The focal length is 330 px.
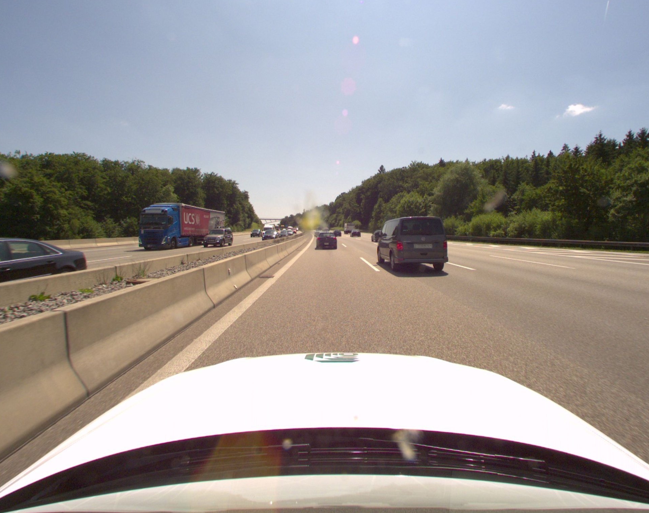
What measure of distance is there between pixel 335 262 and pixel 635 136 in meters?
86.1

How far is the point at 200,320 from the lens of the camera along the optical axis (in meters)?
5.75

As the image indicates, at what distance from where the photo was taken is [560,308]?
6166mm

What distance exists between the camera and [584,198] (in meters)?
33.4

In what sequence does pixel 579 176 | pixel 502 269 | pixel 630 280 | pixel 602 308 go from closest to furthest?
pixel 602 308 → pixel 630 280 → pixel 502 269 → pixel 579 176

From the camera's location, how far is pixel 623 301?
261 inches

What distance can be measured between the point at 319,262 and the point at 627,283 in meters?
10.9

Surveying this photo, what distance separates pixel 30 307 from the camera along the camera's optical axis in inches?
178

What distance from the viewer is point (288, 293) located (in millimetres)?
8187

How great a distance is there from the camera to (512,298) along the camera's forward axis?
7.12 m

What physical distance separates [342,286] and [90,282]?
18.4 ft

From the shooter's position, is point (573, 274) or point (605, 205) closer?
point (573, 274)

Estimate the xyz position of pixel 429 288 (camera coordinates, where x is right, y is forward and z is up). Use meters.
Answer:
(2.68, 8.40, -0.79)

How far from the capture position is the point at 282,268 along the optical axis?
528 inches

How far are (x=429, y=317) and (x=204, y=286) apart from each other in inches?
168

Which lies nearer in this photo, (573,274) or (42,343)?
(42,343)

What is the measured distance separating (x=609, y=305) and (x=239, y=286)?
8.03 meters

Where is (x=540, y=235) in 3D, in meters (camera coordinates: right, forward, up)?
(25.95, 38.92, 2.59)

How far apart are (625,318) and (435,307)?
9.68 feet

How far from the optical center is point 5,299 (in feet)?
15.0

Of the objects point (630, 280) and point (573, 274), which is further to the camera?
point (573, 274)

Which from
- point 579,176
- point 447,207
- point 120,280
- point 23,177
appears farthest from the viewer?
point 23,177

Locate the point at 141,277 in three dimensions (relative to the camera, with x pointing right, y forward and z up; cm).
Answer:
(-408, 742, -45)
